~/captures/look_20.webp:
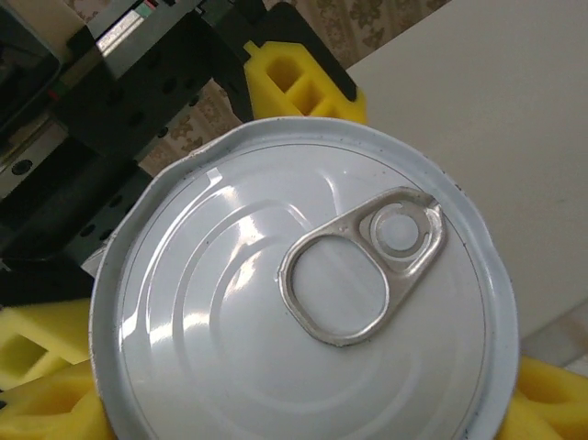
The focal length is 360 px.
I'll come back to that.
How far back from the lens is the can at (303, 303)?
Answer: About 6.5 cm
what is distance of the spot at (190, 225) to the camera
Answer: About 7.3 cm
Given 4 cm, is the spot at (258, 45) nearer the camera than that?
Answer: Nope
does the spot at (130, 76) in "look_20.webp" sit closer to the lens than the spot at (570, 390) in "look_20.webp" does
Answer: Nope
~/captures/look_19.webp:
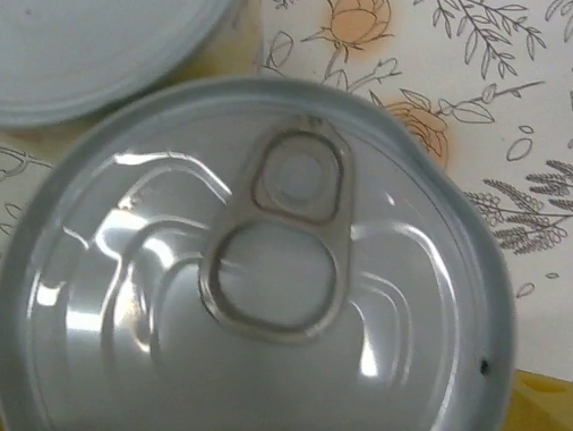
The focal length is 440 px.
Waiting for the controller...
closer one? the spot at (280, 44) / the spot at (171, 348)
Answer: The spot at (171, 348)
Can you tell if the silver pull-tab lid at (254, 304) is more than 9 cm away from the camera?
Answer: Nope
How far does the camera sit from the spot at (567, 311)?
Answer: About 13.0 cm
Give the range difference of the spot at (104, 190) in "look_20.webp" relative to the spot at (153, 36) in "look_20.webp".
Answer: About 3.1 cm
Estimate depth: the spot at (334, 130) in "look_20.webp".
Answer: About 7.4 cm
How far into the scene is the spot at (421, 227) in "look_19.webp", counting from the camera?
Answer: About 7.9 cm
